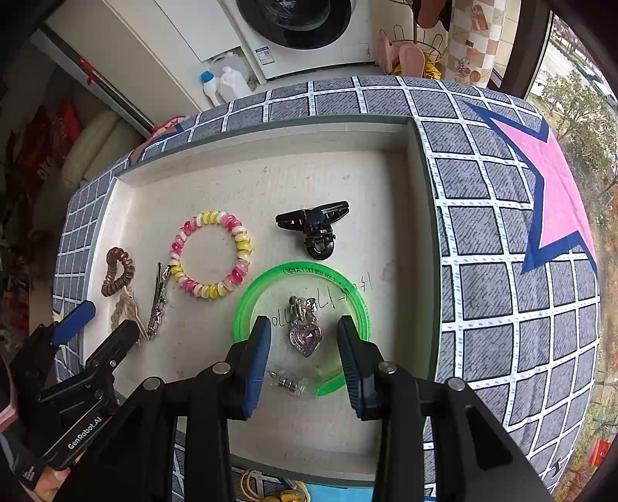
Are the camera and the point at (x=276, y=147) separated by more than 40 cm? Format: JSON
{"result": false}
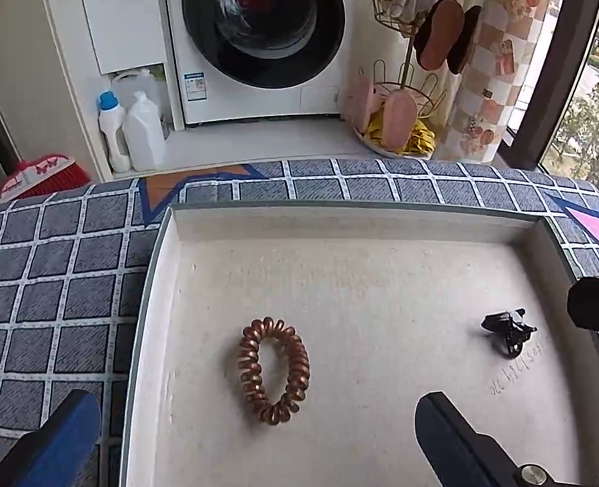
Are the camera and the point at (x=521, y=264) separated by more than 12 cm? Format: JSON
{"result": true}
